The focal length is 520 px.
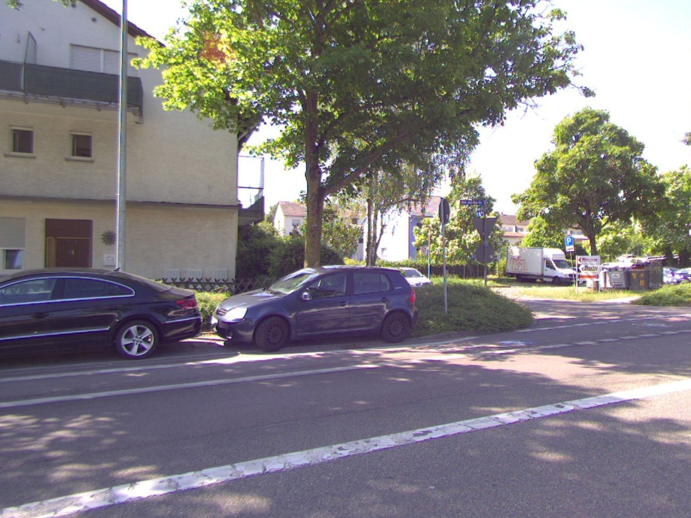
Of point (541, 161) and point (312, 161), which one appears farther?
point (541, 161)

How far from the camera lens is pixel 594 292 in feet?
76.6

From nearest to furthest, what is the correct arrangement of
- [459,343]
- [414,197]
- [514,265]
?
[459,343], [414,197], [514,265]

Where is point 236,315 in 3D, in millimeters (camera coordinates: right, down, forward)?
(-1906, 961, 9348)

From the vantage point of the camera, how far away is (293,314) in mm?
9622

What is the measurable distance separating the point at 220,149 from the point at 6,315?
11.7 meters

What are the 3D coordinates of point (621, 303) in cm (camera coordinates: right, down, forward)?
(1028, 158, 1854)

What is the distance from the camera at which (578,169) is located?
85.4 feet

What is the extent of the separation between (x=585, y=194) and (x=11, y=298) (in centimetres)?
2663

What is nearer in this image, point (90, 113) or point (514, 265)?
point (90, 113)

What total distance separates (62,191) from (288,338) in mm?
11069

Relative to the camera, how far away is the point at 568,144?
25309 mm

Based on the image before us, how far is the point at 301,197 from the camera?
542 inches

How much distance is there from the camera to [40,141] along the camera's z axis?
55.5 ft

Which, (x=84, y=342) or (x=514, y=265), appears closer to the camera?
(x=84, y=342)

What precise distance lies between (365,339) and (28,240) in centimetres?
1223

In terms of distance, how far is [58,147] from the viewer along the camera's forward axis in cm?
1706

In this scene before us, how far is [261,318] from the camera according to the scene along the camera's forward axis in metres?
9.34

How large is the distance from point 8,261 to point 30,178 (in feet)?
8.44

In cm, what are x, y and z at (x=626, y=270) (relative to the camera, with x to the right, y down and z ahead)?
(1733, 68, 3070)

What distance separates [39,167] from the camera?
1690cm

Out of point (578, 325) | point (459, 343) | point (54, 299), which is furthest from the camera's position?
point (578, 325)

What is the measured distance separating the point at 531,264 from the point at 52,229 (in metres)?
38.2
